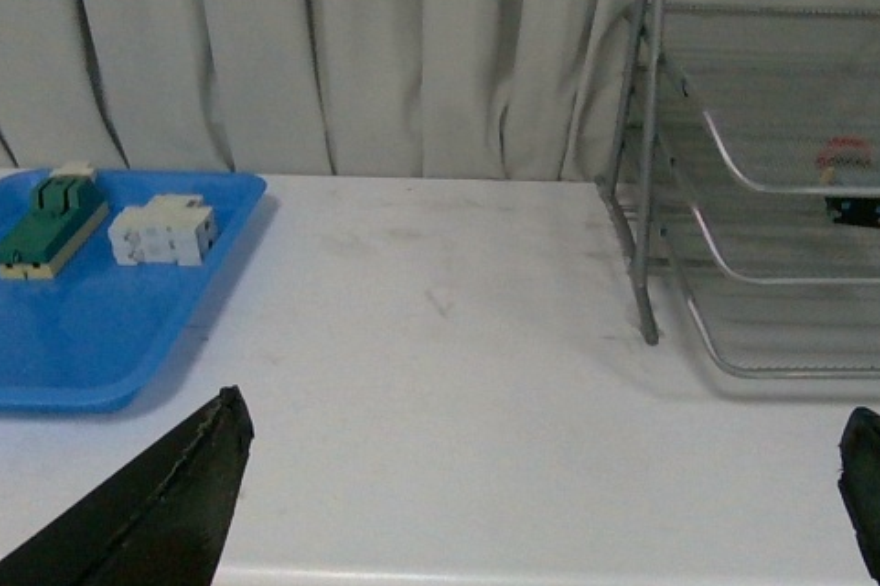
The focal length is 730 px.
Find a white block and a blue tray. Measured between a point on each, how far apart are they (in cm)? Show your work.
White block: pixel (163, 235), depth: about 59.3 cm
Blue tray: pixel (50, 312), depth: about 55.5 cm
Gap across the image: about 9.3 cm
Depth gap = 59.3 - 55.5 = 3.8 cm
Distance = sqrt(gap across the image^2 + depth gap^2) = sqrt(9.3^2 + 3.8^2) = 10.0 cm
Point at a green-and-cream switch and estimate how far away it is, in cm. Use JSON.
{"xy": [44, 224], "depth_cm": 60.8}
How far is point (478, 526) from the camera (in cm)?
39.9
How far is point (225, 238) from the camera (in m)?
0.609
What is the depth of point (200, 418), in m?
0.090
